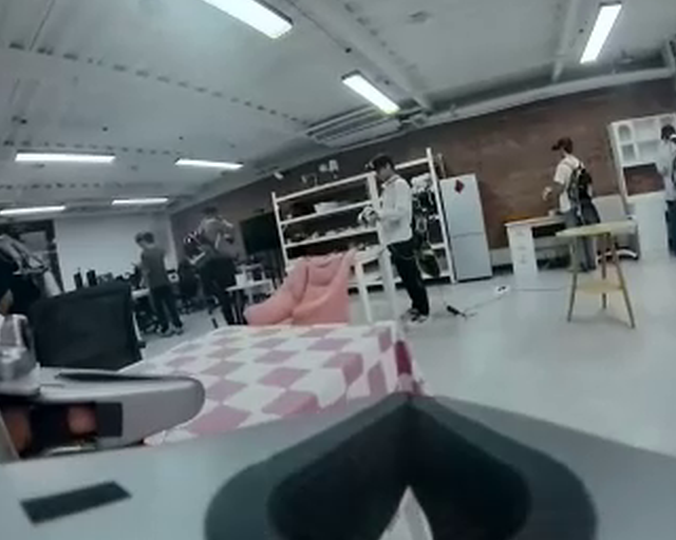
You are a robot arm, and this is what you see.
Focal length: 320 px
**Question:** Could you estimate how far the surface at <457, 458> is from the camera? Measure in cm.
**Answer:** 7.7 cm

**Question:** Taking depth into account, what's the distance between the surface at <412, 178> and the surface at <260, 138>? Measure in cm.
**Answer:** 248.5 cm

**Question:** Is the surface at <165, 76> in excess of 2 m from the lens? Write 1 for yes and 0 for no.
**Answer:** 1

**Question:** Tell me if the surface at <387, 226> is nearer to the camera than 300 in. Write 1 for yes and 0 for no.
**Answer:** 1

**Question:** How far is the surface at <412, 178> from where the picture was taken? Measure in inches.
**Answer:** 178.1 in

